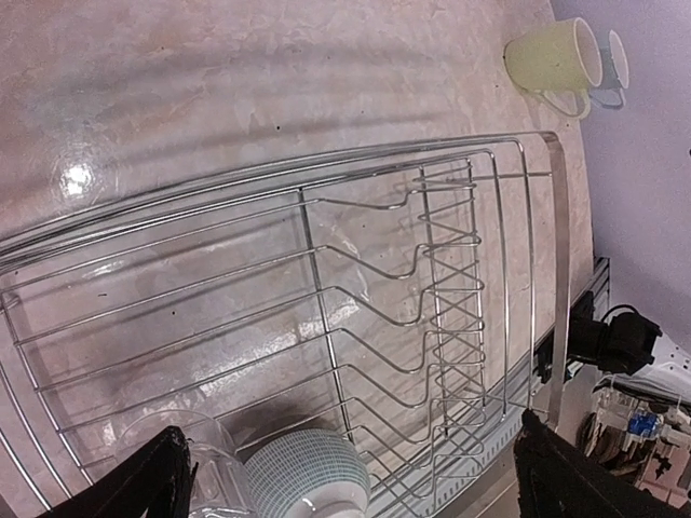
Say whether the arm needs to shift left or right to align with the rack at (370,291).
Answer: Right, I think.
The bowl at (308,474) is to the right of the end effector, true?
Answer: No
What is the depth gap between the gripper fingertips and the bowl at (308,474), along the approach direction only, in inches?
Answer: 3 in forward.
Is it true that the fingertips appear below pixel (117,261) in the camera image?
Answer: Yes.
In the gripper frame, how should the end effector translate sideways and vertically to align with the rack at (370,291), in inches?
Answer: In the gripper's own frame, pointing the fingers straight at the rack at (370,291) calls for a shift of 1 in to the right and 3 in down.
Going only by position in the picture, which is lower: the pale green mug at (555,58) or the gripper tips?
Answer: The gripper tips are lower in the picture.
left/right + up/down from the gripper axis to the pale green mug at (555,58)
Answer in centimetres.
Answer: Move 22 cm to the right and 14 cm up.
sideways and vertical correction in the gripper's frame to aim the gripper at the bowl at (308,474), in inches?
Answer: The alignment correction needed for the bowl at (308,474) in the tool frame is 1 in to the left and 6 in down.
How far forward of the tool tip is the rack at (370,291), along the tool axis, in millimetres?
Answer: 206 mm in the pointing direction.
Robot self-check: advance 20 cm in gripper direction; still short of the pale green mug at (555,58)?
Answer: Yes
